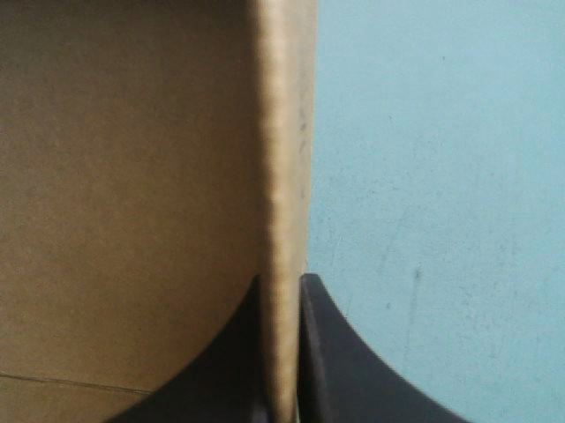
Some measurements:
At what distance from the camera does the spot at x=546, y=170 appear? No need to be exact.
412 mm
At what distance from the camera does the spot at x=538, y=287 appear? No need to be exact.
382 mm
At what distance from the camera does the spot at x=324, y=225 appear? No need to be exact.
377 mm
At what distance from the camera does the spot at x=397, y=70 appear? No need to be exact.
423 mm
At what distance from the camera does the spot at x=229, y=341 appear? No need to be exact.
84 mm
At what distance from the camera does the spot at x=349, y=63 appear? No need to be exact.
420 mm
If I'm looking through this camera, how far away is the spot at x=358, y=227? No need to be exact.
379 mm
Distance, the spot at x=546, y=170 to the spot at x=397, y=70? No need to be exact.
167 mm
